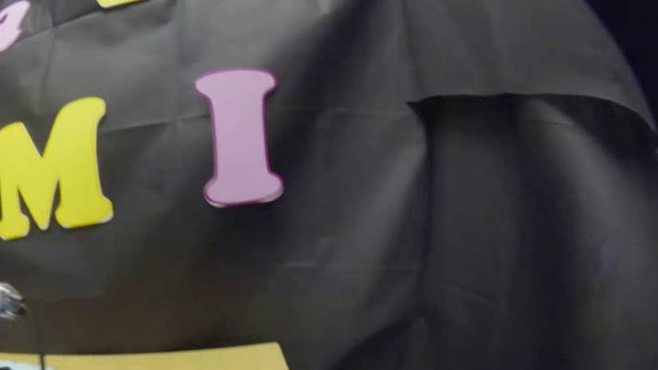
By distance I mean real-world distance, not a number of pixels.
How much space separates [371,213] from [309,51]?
0.425m

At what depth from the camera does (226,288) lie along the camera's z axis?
0.725 m

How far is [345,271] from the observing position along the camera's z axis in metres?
0.805

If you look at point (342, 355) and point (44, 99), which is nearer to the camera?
point (44, 99)

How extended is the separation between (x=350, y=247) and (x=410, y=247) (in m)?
0.158

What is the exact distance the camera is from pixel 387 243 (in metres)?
0.827

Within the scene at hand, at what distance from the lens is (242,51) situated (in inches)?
27.96

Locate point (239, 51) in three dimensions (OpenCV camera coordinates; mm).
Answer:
(-161, -331, 709)

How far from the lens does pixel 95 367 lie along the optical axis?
577mm

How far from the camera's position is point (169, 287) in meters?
0.687

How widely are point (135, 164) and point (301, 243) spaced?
1.295 feet

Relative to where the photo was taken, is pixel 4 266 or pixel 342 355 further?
pixel 342 355

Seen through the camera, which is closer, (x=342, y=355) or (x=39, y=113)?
(x=39, y=113)

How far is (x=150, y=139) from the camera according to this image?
26.29 inches

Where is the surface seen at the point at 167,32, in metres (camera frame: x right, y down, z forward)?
(-0.298, -0.398, 0.664)

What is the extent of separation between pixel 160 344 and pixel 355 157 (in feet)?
2.131

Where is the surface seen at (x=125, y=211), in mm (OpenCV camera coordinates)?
(-404, 38, 657)

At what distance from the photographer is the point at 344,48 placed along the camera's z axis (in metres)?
0.782

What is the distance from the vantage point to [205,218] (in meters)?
0.704

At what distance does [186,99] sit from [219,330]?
578 mm

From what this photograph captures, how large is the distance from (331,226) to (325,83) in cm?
35.6
